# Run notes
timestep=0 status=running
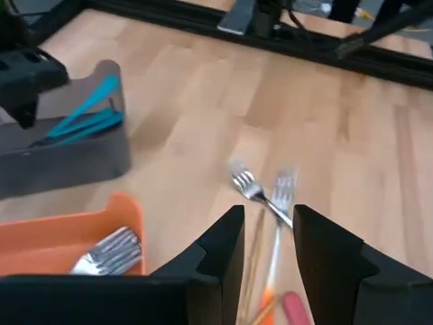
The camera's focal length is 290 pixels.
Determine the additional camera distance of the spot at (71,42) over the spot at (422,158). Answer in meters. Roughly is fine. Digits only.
0.13
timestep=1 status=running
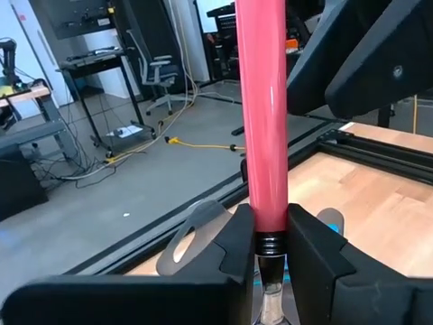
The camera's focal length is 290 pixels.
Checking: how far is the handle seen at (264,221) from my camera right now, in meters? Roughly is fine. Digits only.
0.10
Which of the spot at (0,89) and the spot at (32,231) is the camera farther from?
spot at (0,89)
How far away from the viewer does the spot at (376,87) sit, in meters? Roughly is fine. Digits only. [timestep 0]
0.51
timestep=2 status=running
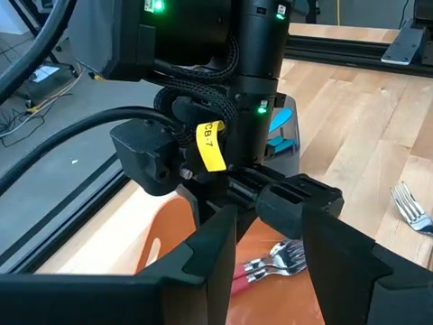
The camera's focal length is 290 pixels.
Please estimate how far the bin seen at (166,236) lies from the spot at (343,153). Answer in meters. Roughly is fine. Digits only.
0.28
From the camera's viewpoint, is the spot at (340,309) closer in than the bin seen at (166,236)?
yes
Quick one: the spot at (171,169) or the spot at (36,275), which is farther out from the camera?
spot at (171,169)
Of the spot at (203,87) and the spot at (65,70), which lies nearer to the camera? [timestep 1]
spot at (65,70)
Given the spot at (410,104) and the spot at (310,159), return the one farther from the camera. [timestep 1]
spot at (410,104)
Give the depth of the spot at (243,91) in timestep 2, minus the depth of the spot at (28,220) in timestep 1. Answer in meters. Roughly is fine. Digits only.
-2.17
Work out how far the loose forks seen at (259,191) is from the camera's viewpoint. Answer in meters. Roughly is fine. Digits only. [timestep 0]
0.36
